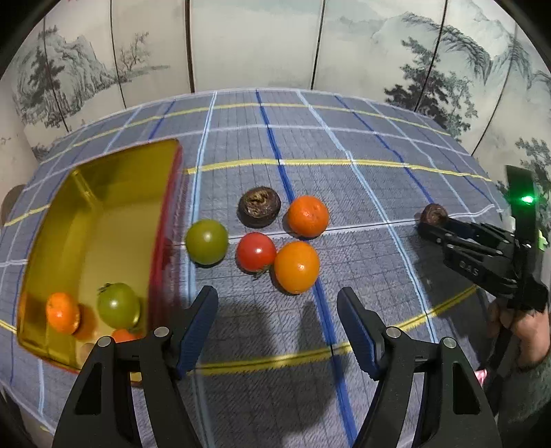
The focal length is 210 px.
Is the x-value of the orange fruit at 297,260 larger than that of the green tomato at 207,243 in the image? Yes.
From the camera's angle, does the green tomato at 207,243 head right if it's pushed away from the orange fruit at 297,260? No.
